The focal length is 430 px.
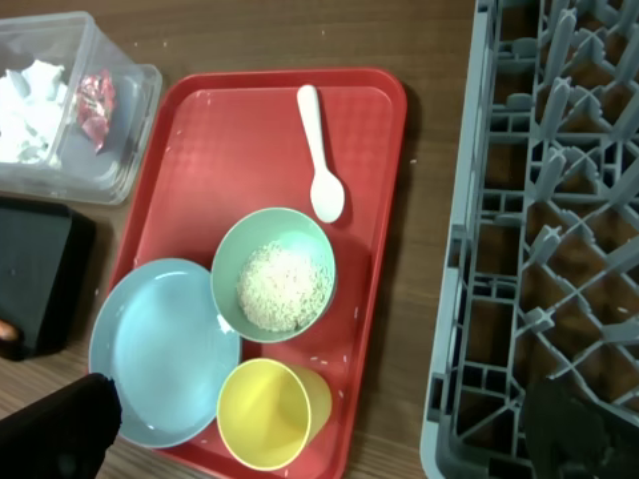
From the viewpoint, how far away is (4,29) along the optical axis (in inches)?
20.82

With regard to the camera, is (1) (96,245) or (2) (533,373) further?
(1) (96,245)

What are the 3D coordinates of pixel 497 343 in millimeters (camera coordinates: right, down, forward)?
(140, 82, 341)

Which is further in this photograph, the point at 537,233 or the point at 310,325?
the point at 310,325

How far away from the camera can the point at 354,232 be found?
0.407 metres

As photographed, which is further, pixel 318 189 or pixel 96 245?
pixel 96 245

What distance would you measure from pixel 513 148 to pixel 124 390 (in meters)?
0.449

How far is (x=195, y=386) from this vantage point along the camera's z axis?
0.423 m

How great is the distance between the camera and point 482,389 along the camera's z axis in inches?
12.95

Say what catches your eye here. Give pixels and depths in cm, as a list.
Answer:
- black tray (11, 260): 56.1 cm
- red wrapper (96, 99): 48.0 cm

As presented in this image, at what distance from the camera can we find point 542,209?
0.349 meters

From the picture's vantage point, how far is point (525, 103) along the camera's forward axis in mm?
362

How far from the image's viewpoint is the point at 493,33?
0.335m

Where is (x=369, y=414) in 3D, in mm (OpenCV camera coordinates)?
(42, 148, 365)

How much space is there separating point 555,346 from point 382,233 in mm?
161

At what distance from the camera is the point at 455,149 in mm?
395

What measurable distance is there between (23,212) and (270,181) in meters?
0.371

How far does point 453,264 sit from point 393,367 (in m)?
0.131
